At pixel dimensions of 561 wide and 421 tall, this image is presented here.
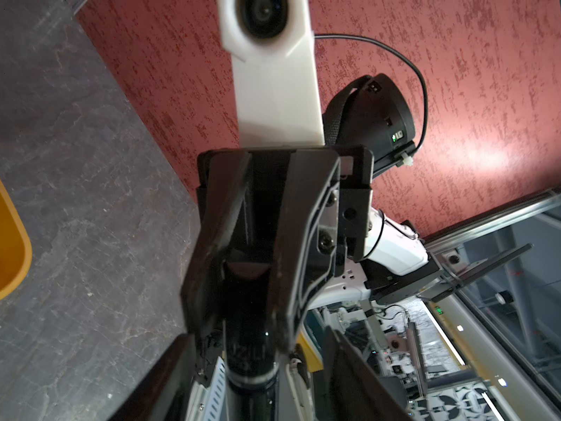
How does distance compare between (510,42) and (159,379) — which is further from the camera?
(510,42)

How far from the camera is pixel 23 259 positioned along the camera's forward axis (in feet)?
0.694

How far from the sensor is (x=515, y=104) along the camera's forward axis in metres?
0.635

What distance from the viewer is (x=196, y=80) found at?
623 mm

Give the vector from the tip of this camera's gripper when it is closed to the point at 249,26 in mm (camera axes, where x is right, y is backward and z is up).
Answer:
(-5, -8, 126)

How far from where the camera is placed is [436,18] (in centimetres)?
57.1

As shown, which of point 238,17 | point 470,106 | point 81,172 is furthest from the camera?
point 470,106

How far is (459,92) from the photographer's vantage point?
0.627 meters

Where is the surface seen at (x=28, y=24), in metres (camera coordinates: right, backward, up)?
(-0.466, -0.392, 0.323)

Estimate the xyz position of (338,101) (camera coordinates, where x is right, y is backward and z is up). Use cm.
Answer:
(4.9, -21.0, 8.9)

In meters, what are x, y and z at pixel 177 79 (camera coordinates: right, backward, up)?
(-0.284, -0.621, 0.337)

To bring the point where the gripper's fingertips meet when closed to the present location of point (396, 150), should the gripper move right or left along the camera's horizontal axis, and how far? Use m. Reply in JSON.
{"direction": "right", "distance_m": 0.107}

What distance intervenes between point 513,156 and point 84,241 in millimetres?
987

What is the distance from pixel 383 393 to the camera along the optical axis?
65 mm

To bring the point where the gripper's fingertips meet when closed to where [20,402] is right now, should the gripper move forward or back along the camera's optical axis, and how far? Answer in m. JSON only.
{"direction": "forward", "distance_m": 0.119}

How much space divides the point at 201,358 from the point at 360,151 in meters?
0.468

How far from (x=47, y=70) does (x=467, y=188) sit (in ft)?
3.335

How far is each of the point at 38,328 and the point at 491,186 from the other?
3.265ft

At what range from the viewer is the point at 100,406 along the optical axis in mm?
274

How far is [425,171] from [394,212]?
0.437 feet

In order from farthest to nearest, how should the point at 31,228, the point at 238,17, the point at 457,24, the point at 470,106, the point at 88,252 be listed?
the point at 470,106 > the point at 457,24 > the point at 88,252 > the point at 31,228 > the point at 238,17

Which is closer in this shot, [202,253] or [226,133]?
[202,253]

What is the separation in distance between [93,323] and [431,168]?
0.819 meters

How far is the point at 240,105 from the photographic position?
0.125m

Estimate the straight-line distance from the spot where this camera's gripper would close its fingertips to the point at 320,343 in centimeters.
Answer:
89.9

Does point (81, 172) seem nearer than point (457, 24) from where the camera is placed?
Yes

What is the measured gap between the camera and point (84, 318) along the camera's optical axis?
29.5 centimetres
